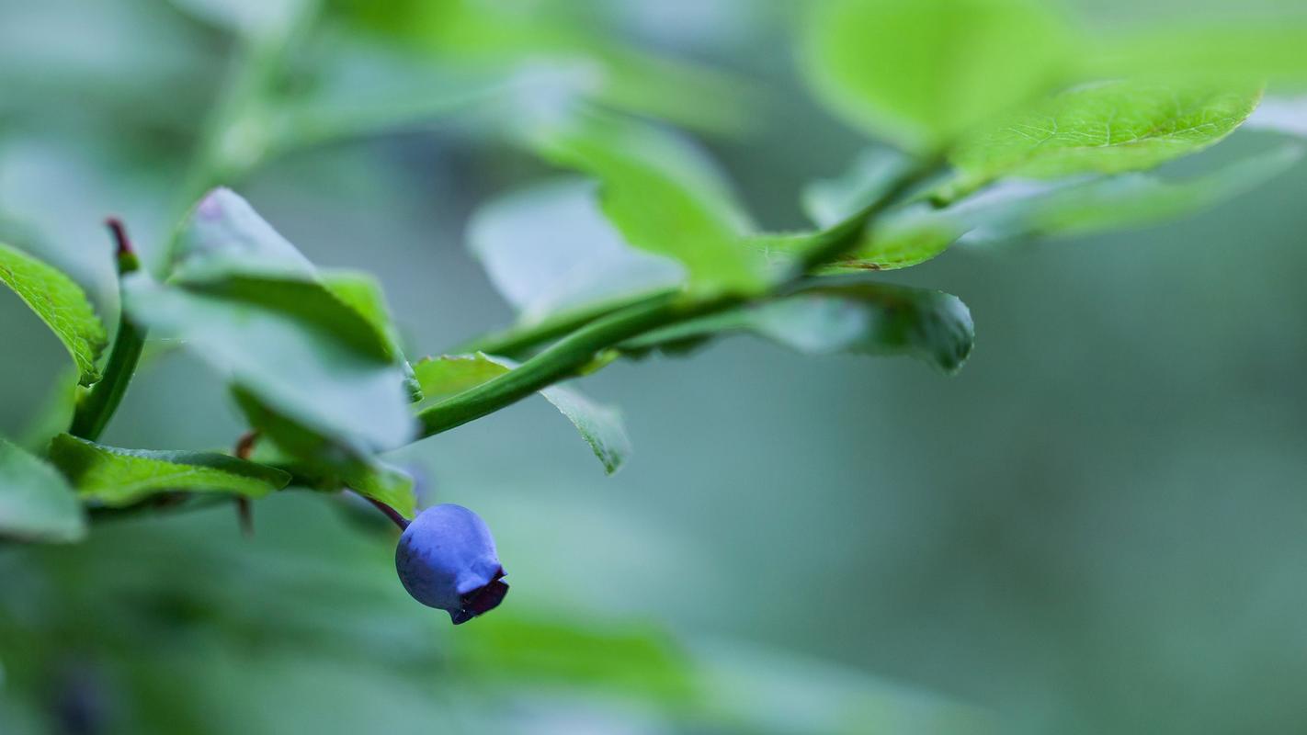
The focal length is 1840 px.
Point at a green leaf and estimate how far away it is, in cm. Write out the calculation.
Pixel: (842, 324)
Opposite edges: (622, 344), (972, 324)
Apparent span = √((972 − 622)² + (344 − 324)²) = 351 px
Real span ≈ 2.2 cm
Distance = focal length × real span / apparent span = 1840 × 2.2 / 351 = 11.5 cm
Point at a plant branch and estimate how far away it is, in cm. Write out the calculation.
Pixel: (638, 324)
Opposite edges: (418, 418), (940, 163)
Apparent span = √((940 − 418)² + (418 − 163)²) = 581 px
Real span ≈ 3.7 cm
Distance = focal length × real span / apparent span = 1840 × 3.7 / 581 = 11.7 cm
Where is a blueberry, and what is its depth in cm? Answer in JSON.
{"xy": [451, 563], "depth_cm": 11.7}
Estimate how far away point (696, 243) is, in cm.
11.3
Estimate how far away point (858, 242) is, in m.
0.118
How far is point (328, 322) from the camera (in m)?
0.103
